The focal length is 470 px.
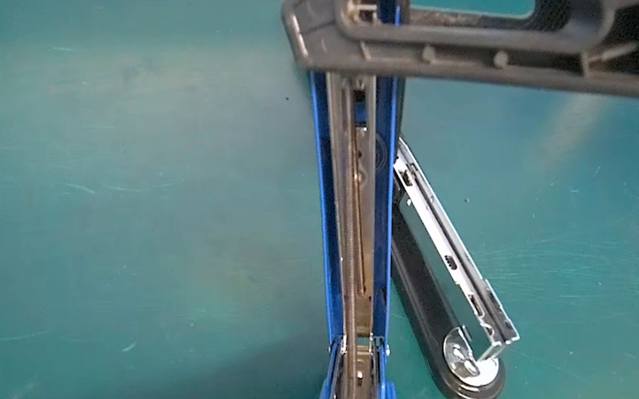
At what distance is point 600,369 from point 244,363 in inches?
7.27

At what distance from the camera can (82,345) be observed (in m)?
0.200

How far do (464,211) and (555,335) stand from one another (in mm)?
83

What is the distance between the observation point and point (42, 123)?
26.9cm

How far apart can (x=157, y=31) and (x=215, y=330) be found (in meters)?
0.212

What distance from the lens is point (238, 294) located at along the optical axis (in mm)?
228

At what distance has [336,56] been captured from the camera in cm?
9.1

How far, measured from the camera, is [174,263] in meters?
0.232

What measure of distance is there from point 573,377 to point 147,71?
29.8 cm

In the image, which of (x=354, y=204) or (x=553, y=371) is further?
(x=553, y=371)

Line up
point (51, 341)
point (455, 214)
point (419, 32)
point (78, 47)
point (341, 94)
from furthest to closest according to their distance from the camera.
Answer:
point (78, 47) → point (455, 214) → point (51, 341) → point (341, 94) → point (419, 32)

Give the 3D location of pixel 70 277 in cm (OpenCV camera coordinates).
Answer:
(-11.3, 3.4, 21.7)

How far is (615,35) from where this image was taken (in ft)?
0.229

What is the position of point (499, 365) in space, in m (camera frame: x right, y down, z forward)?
(0.088, 0.076, 0.225)

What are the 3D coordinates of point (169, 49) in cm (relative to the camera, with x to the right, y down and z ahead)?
(-10.0, -9.2, 32.8)

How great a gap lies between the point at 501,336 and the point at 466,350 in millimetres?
23

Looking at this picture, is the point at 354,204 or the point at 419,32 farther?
the point at 354,204

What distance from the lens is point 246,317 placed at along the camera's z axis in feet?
0.727

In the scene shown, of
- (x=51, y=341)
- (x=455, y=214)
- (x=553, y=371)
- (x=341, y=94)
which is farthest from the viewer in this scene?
(x=455, y=214)

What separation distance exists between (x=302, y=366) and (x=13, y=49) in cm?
25.2

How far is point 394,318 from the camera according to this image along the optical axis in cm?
23.6

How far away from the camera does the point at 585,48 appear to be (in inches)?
2.82

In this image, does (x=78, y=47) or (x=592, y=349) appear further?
(x=78, y=47)
